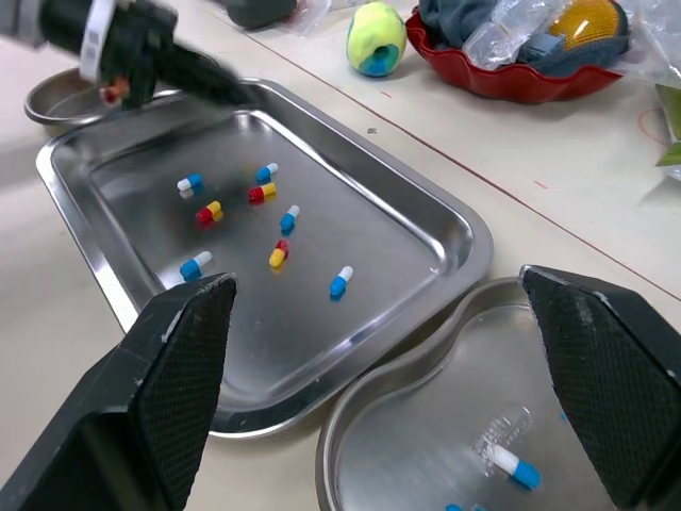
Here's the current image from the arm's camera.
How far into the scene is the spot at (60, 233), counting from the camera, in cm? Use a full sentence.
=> The spot at (60, 233) lies at roughly 28 centimetres from the camera.
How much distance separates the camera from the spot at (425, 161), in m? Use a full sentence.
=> Along the camera's viewing axis, the spot at (425, 161) is 0.34 metres out.
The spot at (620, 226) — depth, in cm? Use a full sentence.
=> From the viewpoint of this photo, the spot at (620, 226) is 29 centimetres away.
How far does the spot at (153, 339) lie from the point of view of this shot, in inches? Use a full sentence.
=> The spot at (153, 339) lies at roughly 3 inches from the camera.
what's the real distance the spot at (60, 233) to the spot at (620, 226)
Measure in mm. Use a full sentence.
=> The distance of the spot at (60, 233) from the spot at (620, 226) is about 394 millimetres.
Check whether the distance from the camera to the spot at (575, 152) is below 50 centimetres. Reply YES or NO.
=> YES
